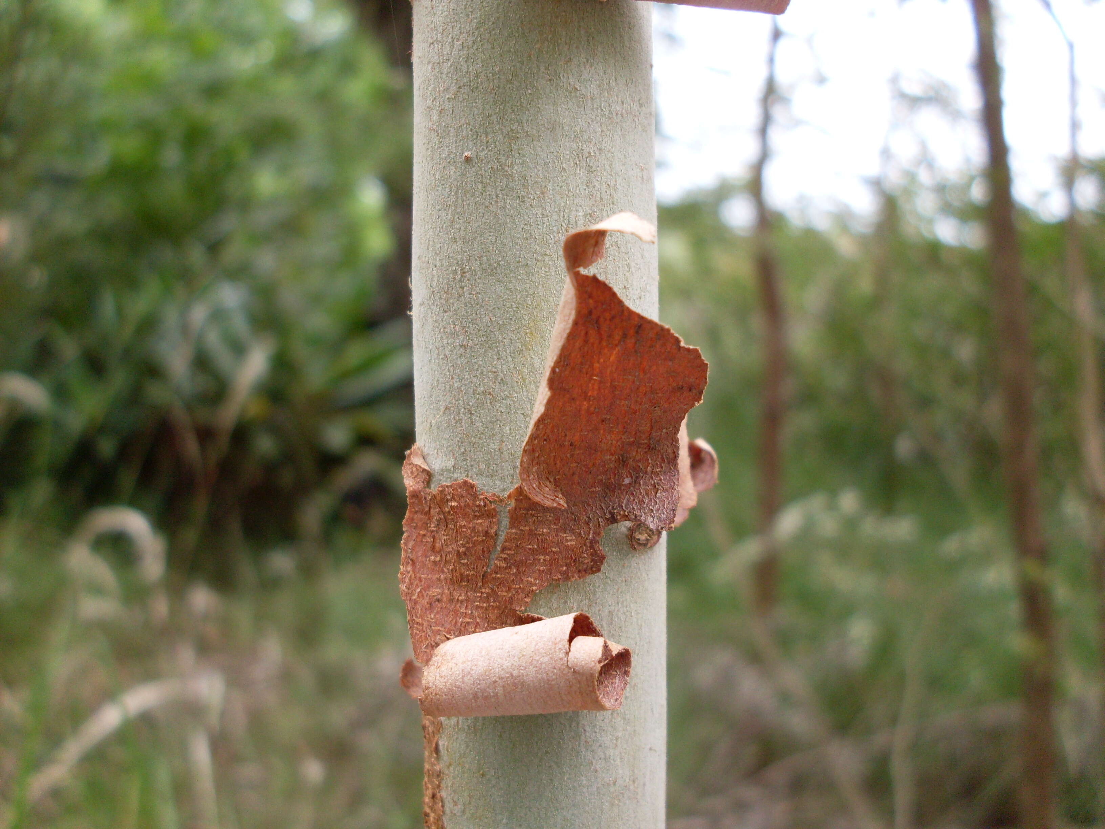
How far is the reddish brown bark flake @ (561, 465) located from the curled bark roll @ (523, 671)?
65 millimetres
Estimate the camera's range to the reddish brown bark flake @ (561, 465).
355 millimetres
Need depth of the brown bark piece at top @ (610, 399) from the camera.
347 millimetres
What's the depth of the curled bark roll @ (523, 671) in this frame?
335 millimetres
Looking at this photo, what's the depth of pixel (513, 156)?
369 millimetres
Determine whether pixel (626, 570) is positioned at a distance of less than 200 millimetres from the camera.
no
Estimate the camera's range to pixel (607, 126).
376 millimetres
